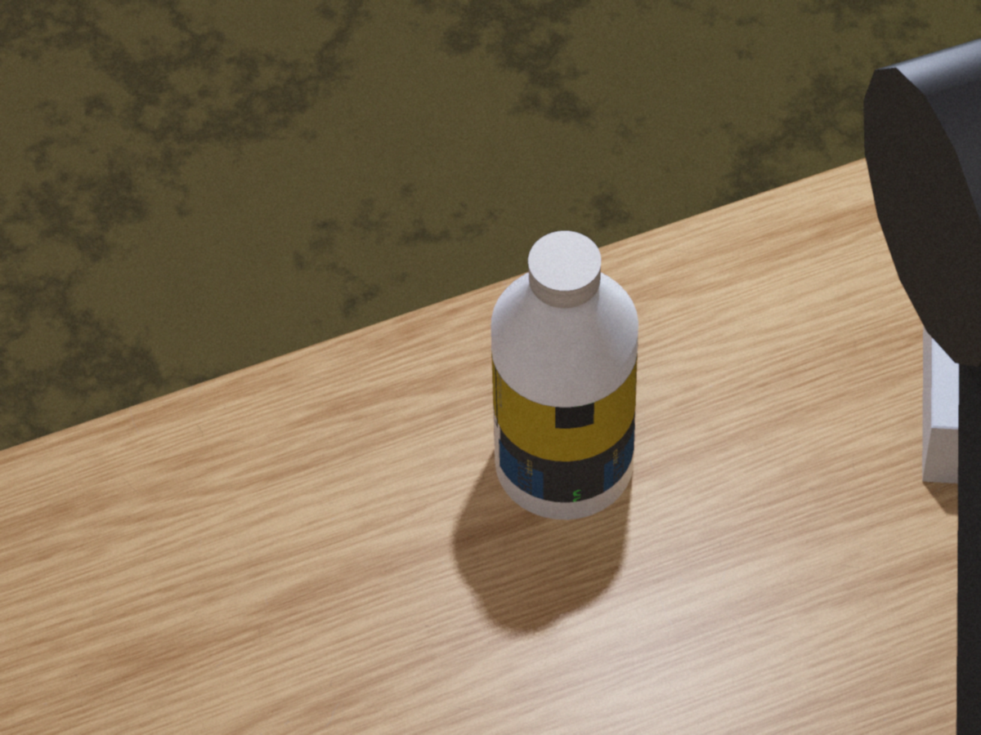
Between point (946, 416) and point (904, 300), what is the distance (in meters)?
0.106

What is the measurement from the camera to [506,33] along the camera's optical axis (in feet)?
8.853

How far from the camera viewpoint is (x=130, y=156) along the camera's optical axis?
2.637m

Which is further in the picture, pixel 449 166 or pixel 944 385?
pixel 449 166

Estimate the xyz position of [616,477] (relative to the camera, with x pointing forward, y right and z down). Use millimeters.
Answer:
(1474, 56, 49)

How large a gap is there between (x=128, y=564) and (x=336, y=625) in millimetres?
98

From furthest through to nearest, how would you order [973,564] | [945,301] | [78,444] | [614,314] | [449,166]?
[449,166] > [78,444] > [614,314] > [973,564] > [945,301]

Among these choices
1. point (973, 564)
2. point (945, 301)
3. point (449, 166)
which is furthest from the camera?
point (449, 166)

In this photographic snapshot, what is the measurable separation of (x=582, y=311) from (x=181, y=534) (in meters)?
0.227

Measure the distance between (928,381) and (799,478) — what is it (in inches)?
2.85

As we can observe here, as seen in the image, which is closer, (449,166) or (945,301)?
(945,301)

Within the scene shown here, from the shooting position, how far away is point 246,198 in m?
2.613

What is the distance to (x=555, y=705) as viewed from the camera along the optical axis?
1.434 m

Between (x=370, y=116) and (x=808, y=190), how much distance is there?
1.107m

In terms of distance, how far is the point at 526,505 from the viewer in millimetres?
1484

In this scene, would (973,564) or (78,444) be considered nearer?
(973,564)

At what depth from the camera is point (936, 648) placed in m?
1.446

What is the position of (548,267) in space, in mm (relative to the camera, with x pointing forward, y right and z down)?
(1369, 24, -41)

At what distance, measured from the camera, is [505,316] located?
140.1cm

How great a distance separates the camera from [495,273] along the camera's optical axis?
8.426ft

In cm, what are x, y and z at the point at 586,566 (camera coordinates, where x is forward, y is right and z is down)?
(147.2, 4.3, 8.8)

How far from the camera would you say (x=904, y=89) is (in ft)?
2.656

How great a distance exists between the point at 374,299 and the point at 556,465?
112.2 cm
